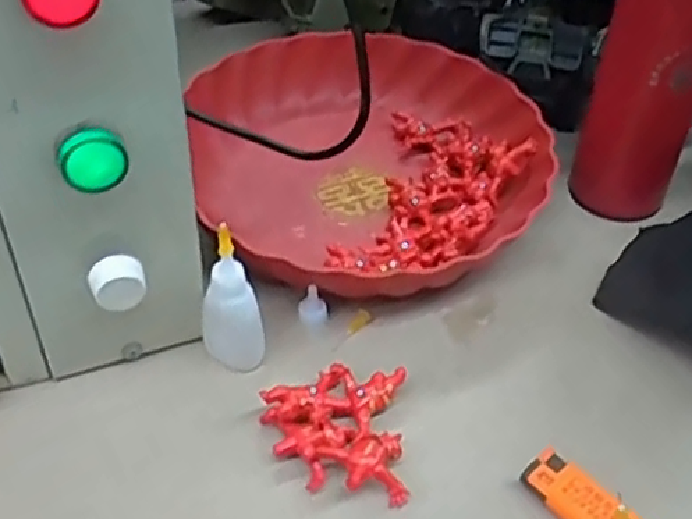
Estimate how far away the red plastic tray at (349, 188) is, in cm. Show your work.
Opposite edges: (191, 163), (559, 163)
True size ≈ 24.5 cm
Size in pixels = 559 - 191 = 368 px
Focal length ≈ 840 px
Distance = focal length × true size / size in pixels = 840 × 24.5 / 368 = 55.9 cm
